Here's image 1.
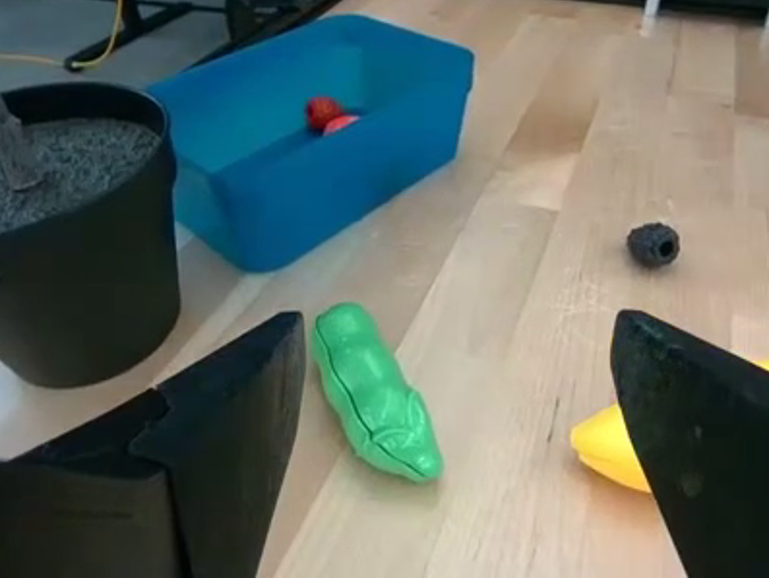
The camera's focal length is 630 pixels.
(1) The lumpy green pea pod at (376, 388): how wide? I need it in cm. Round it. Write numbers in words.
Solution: three centimetres
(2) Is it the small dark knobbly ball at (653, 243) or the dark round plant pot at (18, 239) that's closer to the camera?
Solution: the dark round plant pot
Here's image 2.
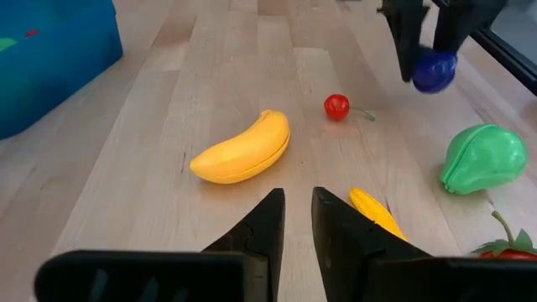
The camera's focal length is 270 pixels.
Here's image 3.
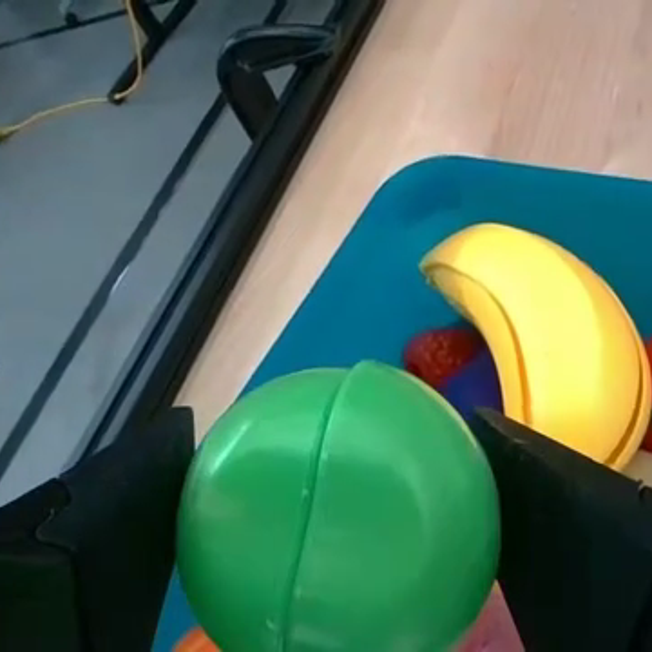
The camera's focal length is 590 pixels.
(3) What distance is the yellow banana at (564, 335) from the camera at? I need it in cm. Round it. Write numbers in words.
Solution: fourteen centimetres
